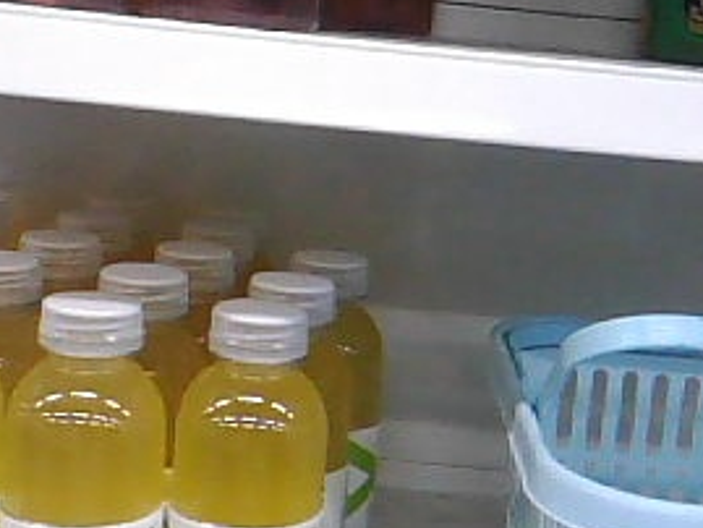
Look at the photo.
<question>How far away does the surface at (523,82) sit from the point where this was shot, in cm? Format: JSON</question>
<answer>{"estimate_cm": 45.0}</answer>
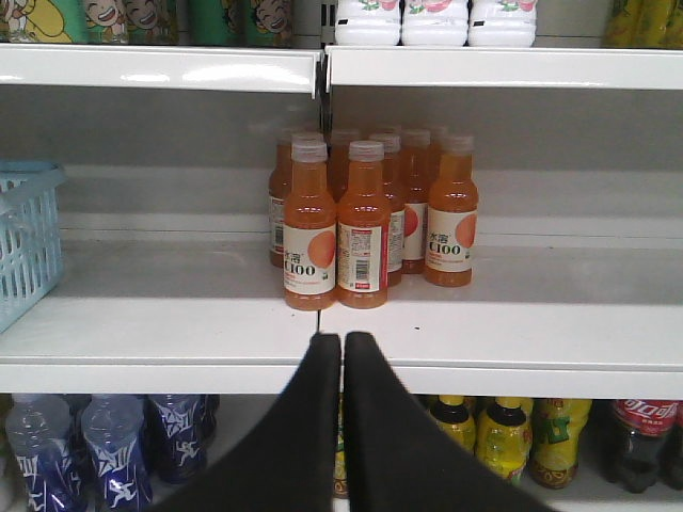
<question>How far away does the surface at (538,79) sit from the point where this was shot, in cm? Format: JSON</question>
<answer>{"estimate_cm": 42.7}</answer>
